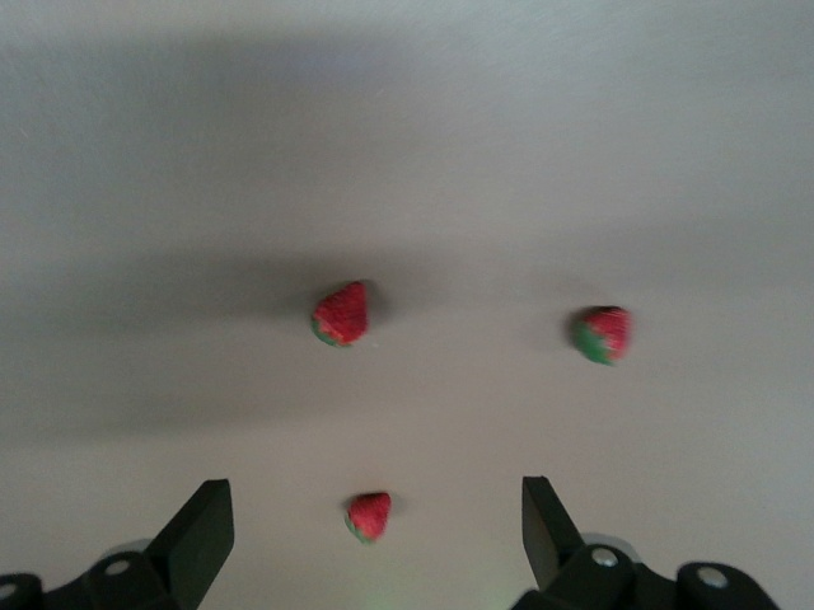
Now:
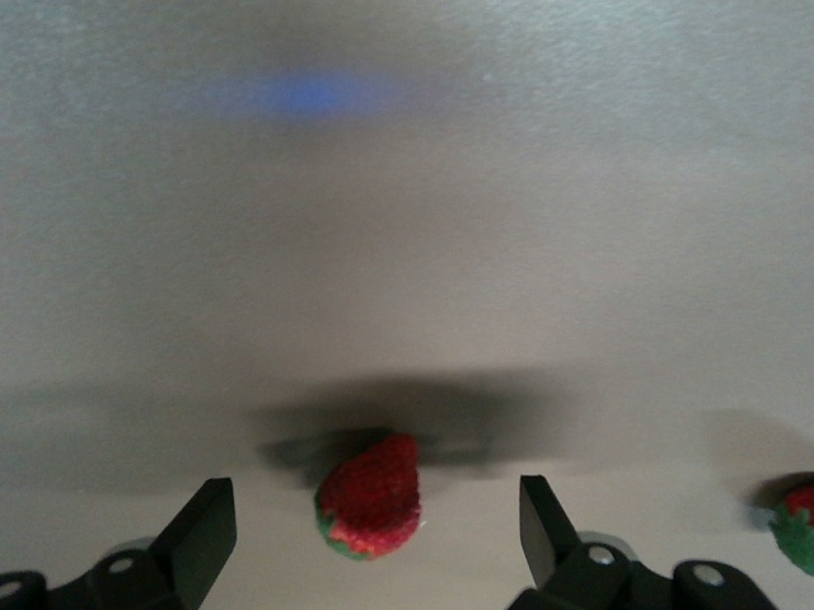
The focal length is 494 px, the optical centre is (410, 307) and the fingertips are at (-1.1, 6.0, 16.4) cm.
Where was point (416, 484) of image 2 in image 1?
[365, 309]
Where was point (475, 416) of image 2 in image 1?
[396, 271]
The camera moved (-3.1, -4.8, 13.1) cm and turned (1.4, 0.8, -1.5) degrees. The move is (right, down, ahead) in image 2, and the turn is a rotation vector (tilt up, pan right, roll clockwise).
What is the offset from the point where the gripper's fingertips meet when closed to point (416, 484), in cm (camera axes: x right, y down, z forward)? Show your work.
Same point in image 1: (365, 309)
Lens distortion: small
Corrected for the turn = (365, 309) rotated by (-1.4, -0.8, 1.5) degrees = (358, 320)
Disparity in y = 320 − 484 = -164 px
Pixels from centre = 320 − 307 = 13 px
Depth = (focal length × move down − pixels from centre × move ahead) ÷ disparity = (494 × (-4.8) − 13 × 13.1) ÷ (-164) = (-2371.2 − 170.3) ÷ (-164) = -2541.5 ÷ (-164) = 15.5 cm
Right of the camera = (x − centre x) × depth ÷ focal length = (416 − 410) × 15.5 ÷ 494 = 0.2 cm
Down from the camera = (y − centre y) × depth ÷ focal length = (484 − 307) × 15.5 ÷ 494 = 5.6 cm
Offset = (right, down, depth) − fingertips = (0.2, 5.6, 15.5) − (-1.1, 6.0, 16.4) = (1.3, -0.4, -0.9) cm
Would the fingertips close on that exact spot? yes
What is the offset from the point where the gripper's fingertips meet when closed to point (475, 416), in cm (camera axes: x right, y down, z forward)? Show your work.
Same point in image 1: (396, 271)
Lens distortion: small
Corrected for the turn = (396, 271) rotated by (-1.4, -0.8, 1.5) degrees = (390, 283)
Disparity in y = 283 − 416 = -133 px
Pixels from centre = 283 − 307 = -24 px
Depth = (focal length × move down − pixels from centre × move ahead) ÷ disparity = (494 × (-4.8) − (-24) × 13.1) ÷ (-133) = (-2371.2 − (-314.4)) ÷ (-133) = -2056.8 ÷ (-133) = 15.5 cm
Right of the camera = (x − centre x) × depth ÷ focal length = (475 − 410) × 15.5 ÷ 494 = 2.0 cm
Down from the camera = (y − centre y) × depth ÷ focal length = (416 − 307) × 15.5 ÷ 494 = 3.4 cm
Offset = (right, down, depth) − fingertips = (2.0, 3.4, 15.5) − (-1.1, 6.0, 16.4) = (3.1, -2.6, -0.9) cm
Would the fingertips close on that exact spot? no
